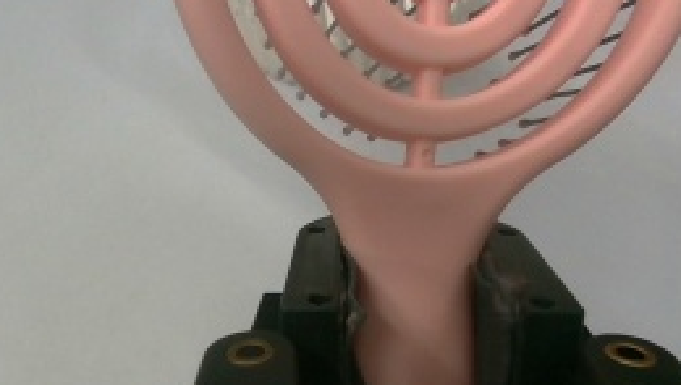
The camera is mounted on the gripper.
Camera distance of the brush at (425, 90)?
Estimated at 68 mm.

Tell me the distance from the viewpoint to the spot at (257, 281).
It's roughly 209 mm from the lens.

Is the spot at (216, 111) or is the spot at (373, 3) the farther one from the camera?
It's the spot at (216, 111).

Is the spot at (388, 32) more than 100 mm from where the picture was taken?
Nope

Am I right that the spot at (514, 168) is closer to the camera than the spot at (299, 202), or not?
Yep

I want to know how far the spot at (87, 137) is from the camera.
Roughly 260 mm.

